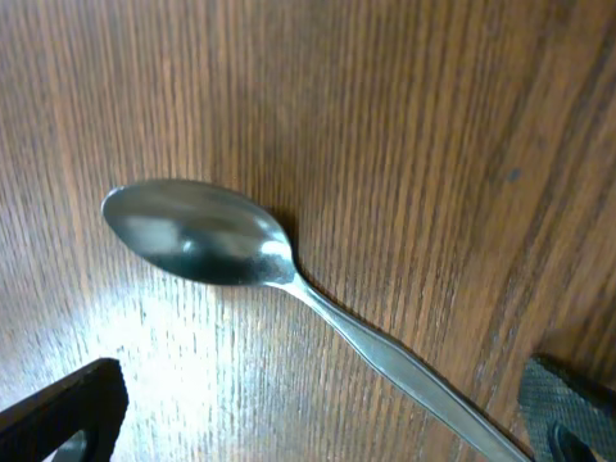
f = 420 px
Quick one: depth of the spot at pixel (172, 411)?
[A] 13.1 centimeters
[B] 8.8 centimeters
[C] 28.9 centimeters
[D] 19.4 centimeters
A

how far apart the spot at pixel (472, 333) and the spot at pixel (68, 404)
[A] 35.8 centimeters
[B] 13.6 centimeters
[C] 22.1 centimeters
[D] 8.4 centimeters
D

Quick one: depth of the spot at pixel (472, 333)?
[A] 4.6 centimeters
[B] 9.5 centimeters
B

which one closer to camera, the spot at pixel (204, 383) or the spot at pixel (512, 291)?
[A] the spot at pixel (512, 291)
[B] the spot at pixel (204, 383)
A

At what distance from the camera does the spot at pixel (188, 289) appear?
[A] 6.6 centimeters
[B] 11.2 centimeters
[C] 3.9 centimeters
B

Quick sanity check: the spot at pixel (68, 404) more than 6 centimeters out from the camera?
[A] Yes
[B] No
A

Give the depth of the spot at pixel (298, 209) relative to the camera.
[A] 9.6 centimeters
[B] 2.2 centimeters
[C] 1.0 centimeters
[D] 4.6 centimeters
A

Can you measure the spot at pixel (204, 383) to the spot at pixel (172, 411)?
[A] 6.1 centimeters
[B] 3.3 centimeters
[C] 1.8 centimeters
[D] 11.1 centimeters
C

